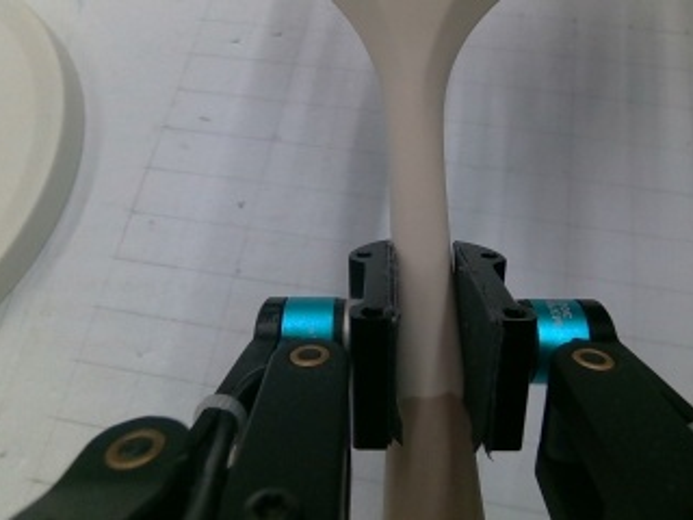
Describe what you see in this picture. A black gripper with bright blue fittings is holding the pale handle of a utensil above a white surface marked with a faint grid.
What depth would a depth sensor at the camera report for the handle at x=416, y=204? In cm, please. Roughly is fine. Return JSON. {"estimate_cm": 9}
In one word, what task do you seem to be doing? Grasping
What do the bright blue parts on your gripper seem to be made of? Shiny coloured metal
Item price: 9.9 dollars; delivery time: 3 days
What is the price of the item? The item costs 9.9 dollars.
